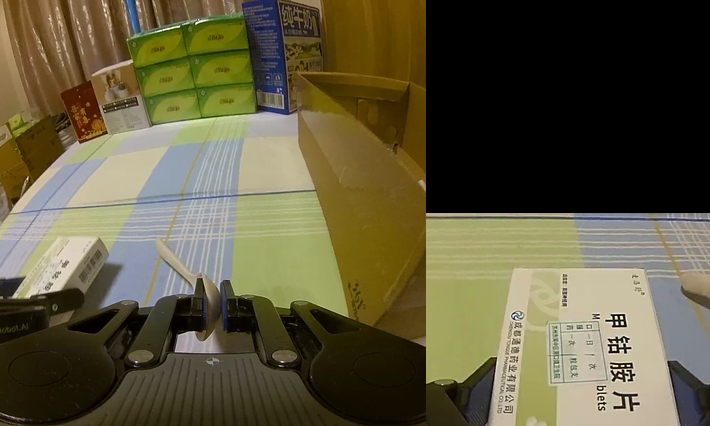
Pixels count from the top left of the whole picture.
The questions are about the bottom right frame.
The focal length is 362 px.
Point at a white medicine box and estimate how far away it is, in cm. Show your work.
Position in the image: (587, 359)
Edge pixels: (496, 369), (668, 372)
Size in the image = sqrt((668 - 496)^2 + (372 - 369)^2) = 172 px
True size ≈ 6.6 cm
Depth = focal length * true size / size in the image = 362 * 6.6 / 172 = 13.9 cm
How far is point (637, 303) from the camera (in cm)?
16.4
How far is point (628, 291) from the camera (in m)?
0.170
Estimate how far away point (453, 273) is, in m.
0.236
